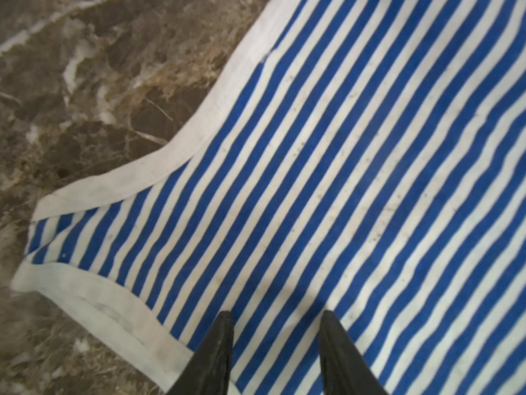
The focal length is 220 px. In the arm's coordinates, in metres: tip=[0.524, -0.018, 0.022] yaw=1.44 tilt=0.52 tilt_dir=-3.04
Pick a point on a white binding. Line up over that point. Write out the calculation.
White binding: at (181, 147)
Spot straight below the gripper: (277, 315)
Gap right in the image ≈ -0.047 m
Gap up in the image ≈ 0.073 m
Image right, in the arm's axes = (cos(yaw), sin(yaw)) = (cos(1.44), sin(1.44)) = (0.130, 0.991)
Image up, in the arm's axes = (-sin(yaw), cos(yaw)) = (-0.991, 0.130)
Move = gap right × image right + gap up × image up = -0.047 × (0.130, 0.991) + 0.073 × (-0.991, 0.130) = (-0.078, -0.037) m
Goal = tip + move = (0.524, -0.018) + (-0.078, -0.037) = (0.446, -0.055) m
Length of the move = √((-0.078)² + (-0.037)²) = 0.086 m
Lined up already (within 0.02 m)? 0.086 ≥ 0.02, so no
